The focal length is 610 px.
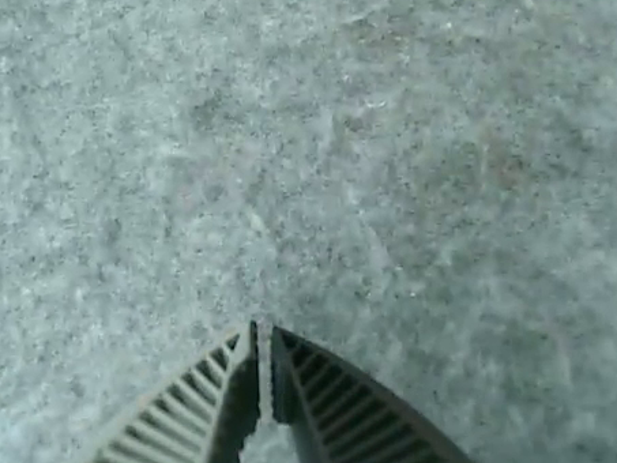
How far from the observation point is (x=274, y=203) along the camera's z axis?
0.527 ft

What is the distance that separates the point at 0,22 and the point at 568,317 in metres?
0.177

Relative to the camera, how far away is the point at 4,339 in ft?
0.514

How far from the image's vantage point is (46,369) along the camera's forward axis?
0.154 metres

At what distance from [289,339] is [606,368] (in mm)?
76

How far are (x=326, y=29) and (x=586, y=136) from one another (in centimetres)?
7.5

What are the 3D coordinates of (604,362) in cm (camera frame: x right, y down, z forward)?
(6.9, 3.1, 14.4)

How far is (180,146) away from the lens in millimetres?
167

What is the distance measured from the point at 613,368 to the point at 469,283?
37 mm

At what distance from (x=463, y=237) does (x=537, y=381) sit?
3.8 centimetres

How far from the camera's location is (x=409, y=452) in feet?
0.299

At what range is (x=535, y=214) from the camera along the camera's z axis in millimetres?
155

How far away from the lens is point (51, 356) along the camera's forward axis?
0.507 ft

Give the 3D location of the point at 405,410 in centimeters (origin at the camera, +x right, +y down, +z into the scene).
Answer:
(1.6, 3.0, 10.1)

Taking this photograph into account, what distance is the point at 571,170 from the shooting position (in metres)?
0.157

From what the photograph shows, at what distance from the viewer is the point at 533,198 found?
15.6 cm

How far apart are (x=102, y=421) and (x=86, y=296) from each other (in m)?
0.032

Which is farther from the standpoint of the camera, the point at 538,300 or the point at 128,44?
the point at 128,44

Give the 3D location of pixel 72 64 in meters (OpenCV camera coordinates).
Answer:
(-0.067, -0.047, 0.176)

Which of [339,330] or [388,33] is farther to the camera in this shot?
[388,33]
